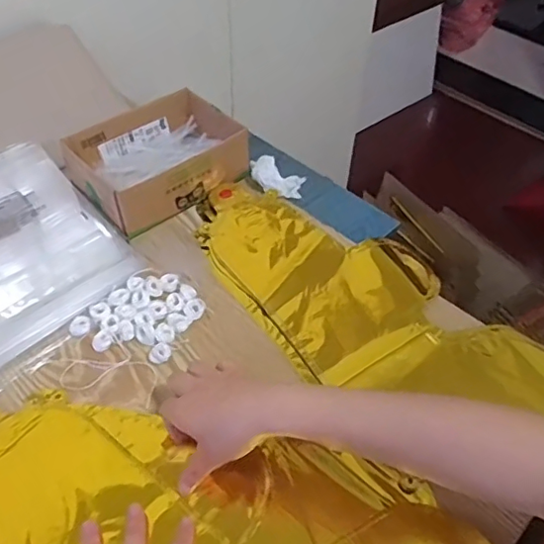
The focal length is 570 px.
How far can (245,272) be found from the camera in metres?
0.617

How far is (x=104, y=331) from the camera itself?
552mm

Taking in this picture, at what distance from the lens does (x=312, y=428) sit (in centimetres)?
39.4

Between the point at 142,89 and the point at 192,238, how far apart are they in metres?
0.478

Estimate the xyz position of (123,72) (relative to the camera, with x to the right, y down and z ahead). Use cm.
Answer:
(-25.7, -34.5, 98.1)

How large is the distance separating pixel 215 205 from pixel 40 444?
32.6cm

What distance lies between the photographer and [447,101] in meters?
2.482

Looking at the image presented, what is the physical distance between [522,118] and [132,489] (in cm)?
240.8

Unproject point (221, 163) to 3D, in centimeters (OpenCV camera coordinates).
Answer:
(-6.1, -12.9, 67.6)

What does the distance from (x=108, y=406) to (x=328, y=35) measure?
50.85 inches

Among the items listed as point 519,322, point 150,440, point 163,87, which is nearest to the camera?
point 150,440

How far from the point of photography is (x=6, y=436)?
0.481 metres

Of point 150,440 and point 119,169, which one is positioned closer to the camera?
point 150,440

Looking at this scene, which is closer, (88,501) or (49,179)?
(88,501)

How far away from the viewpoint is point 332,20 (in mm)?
1484

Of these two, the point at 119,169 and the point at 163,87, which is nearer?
the point at 119,169

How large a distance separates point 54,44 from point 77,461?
57.1 centimetres

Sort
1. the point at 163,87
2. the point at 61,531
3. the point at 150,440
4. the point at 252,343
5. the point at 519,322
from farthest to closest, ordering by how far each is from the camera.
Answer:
the point at 163,87, the point at 519,322, the point at 252,343, the point at 150,440, the point at 61,531

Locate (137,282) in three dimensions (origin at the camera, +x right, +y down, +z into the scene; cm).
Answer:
(-14.0, 1.1, 59.2)

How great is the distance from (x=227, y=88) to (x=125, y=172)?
476 millimetres

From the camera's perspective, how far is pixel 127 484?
0.458 metres

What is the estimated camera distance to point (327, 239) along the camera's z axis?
0.643 metres

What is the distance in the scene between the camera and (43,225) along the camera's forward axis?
63.9 centimetres
